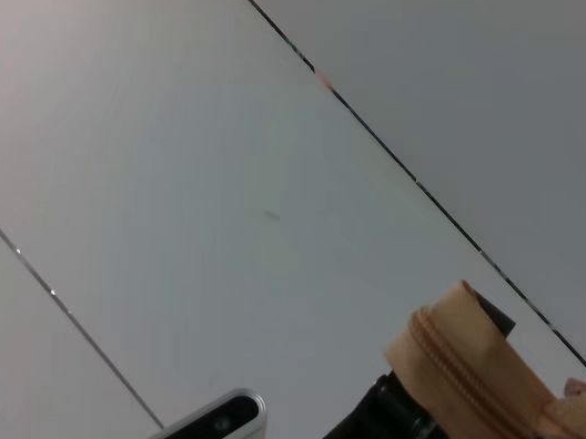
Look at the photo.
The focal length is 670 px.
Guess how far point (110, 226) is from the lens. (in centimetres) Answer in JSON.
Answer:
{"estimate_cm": 76.7}
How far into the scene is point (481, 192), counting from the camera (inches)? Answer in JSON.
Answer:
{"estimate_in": 28.3}
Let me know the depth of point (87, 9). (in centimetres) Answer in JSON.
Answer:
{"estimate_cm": 82.9}
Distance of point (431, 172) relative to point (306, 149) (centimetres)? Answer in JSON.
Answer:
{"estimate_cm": 15.1}
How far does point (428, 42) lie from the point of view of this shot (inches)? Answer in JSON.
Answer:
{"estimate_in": 24.8}
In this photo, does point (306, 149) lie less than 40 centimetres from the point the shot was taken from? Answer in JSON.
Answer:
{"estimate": false}
